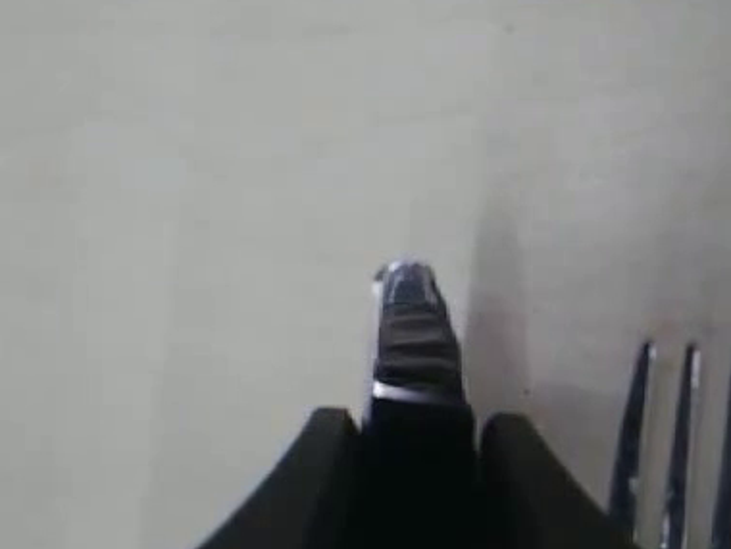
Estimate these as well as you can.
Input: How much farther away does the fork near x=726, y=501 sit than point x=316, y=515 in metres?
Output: 0.044 m, approximately.
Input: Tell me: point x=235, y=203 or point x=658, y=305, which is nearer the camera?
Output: Point x=658, y=305 is closer to the camera.
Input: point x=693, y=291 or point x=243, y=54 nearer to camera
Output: Point x=693, y=291 is nearer.
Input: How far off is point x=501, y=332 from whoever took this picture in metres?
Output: 0.145 m or so.
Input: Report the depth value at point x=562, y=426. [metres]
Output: It's 0.141 m away.
